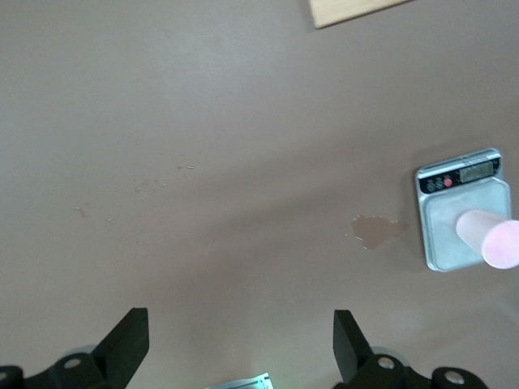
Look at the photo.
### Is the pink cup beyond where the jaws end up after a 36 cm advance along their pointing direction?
No

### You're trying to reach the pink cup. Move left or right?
right

